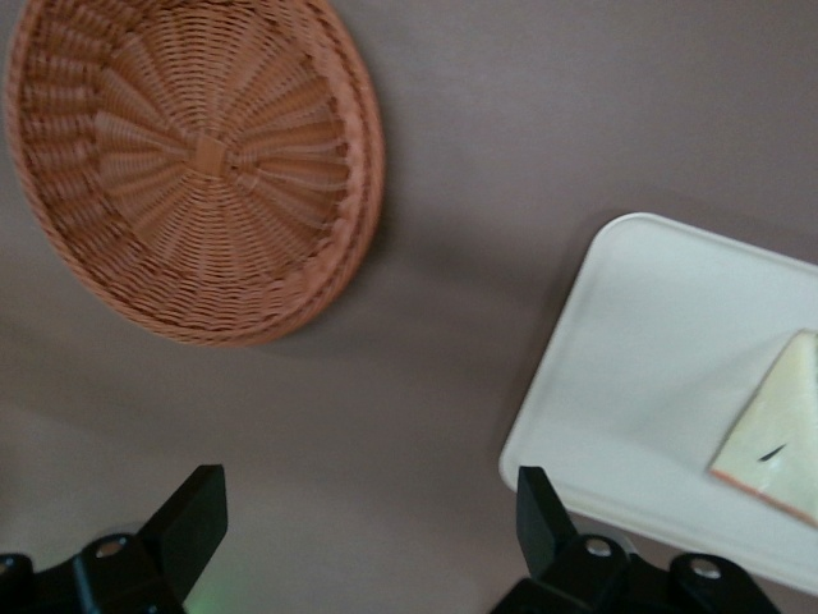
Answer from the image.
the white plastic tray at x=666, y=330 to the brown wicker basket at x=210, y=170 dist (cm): 38.9
